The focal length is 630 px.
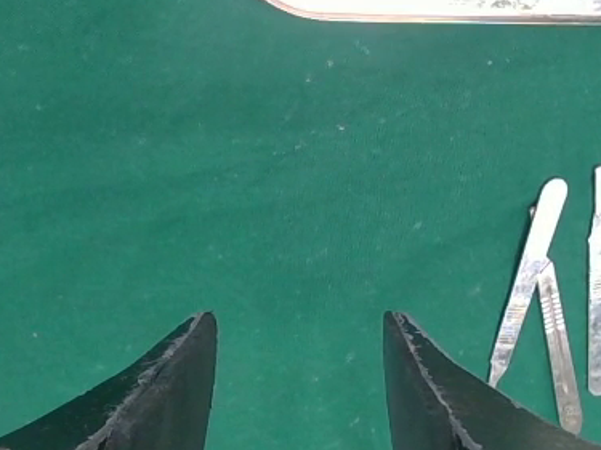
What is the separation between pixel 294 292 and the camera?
26.0cm

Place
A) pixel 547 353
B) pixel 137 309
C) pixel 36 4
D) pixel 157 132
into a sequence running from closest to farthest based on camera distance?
pixel 36 4 < pixel 157 132 < pixel 137 309 < pixel 547 353

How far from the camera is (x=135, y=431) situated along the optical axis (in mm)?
82

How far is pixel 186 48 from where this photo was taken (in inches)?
8.49

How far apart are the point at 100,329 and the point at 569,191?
20.1 centimetres

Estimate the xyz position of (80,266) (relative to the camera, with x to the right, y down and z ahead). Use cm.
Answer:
(-8.5, 1.6, 24.6)

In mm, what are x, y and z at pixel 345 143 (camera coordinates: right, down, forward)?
(17, -31, 235)

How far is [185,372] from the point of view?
0.11 metres

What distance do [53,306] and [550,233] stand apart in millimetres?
206

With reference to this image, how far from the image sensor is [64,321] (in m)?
0.26

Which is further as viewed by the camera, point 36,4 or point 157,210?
point 157,210

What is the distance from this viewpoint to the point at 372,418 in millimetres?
294

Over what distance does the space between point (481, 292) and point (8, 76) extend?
0.664 feet

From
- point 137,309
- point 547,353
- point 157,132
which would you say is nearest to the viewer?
point 157,132

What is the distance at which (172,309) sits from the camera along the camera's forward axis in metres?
0.26

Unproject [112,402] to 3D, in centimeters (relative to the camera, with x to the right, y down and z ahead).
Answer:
(-2.7, 2.6, 9.2)

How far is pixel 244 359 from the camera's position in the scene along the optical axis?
27.2 centimetres

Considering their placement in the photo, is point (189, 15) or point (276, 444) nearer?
point (189, 15)

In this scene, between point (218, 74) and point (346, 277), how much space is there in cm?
9.7

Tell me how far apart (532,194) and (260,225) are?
0.11 meters

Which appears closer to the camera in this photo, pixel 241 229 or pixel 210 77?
pixel 210 77

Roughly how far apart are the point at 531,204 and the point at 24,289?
20.6cm

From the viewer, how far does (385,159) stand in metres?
0.24
